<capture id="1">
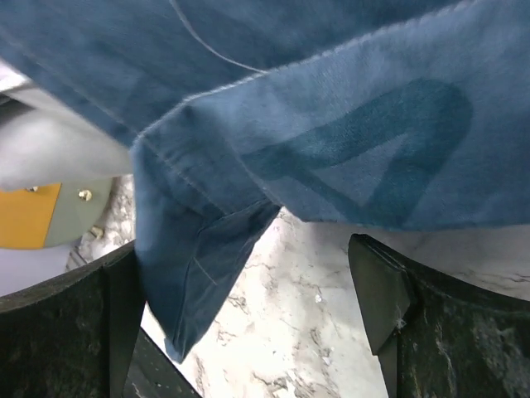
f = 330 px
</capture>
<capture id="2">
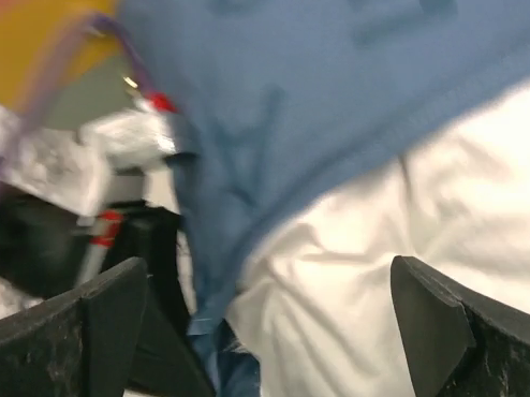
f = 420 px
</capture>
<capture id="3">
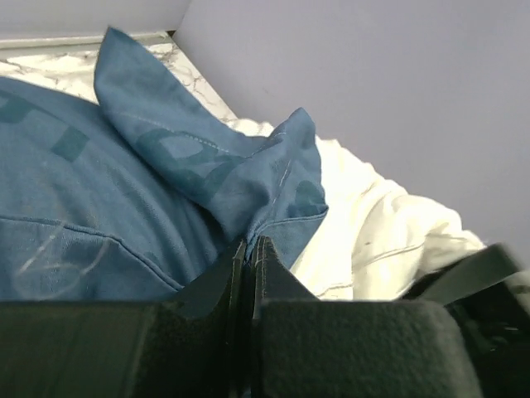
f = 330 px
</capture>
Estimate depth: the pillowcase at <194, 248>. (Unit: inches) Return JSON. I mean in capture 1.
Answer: {"answer_in": 5.1}
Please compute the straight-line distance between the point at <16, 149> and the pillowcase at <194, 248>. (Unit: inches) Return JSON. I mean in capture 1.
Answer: {"answer_in": 3.8}
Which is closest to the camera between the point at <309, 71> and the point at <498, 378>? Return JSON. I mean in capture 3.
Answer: {"answer": "point at <498, 378>"}
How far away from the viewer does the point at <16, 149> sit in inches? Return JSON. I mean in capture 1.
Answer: {"answer_in": 5.7}
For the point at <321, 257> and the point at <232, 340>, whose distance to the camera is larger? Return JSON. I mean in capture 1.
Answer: {"answer": "point at <232, 340>"}
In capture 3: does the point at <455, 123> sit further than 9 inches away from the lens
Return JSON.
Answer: {"answer": true}
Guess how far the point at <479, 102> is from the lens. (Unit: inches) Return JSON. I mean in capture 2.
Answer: {"answer_in": 5.9}
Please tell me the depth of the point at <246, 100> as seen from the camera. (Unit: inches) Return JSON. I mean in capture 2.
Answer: {"answer_in": 8.4}
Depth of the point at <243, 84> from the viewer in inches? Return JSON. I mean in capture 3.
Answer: {"answer_in": 28.8}
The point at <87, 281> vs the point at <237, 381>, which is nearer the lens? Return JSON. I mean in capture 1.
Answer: {"answer": "point at <87, 281>"}
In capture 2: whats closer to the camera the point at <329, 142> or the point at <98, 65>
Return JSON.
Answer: {"answer": "point at <329, 142>"}
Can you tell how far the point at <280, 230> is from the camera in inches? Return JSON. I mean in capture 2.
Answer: {"answer_in": 7.3}
